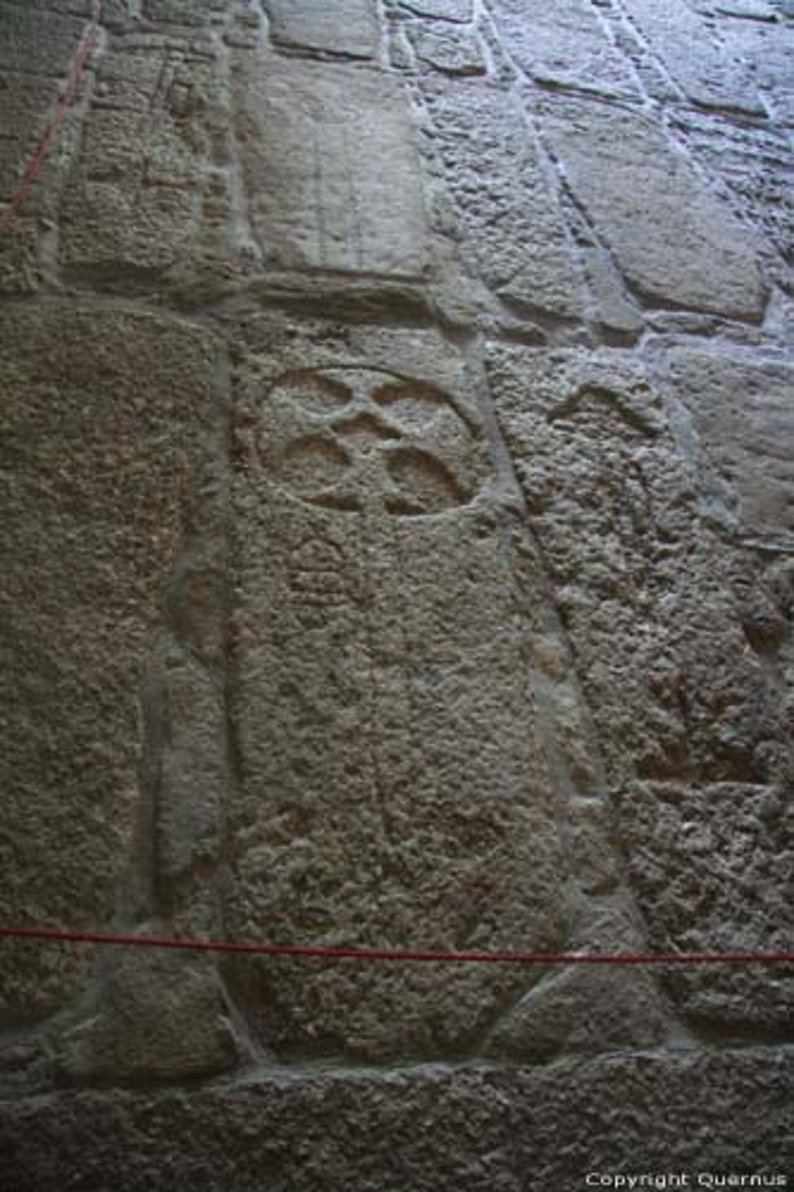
**Question:** Would you mind estimating how wide the weathered stone at pixel (385, 706) is, in m?
**Answer:** Approximately 0.55 metres.

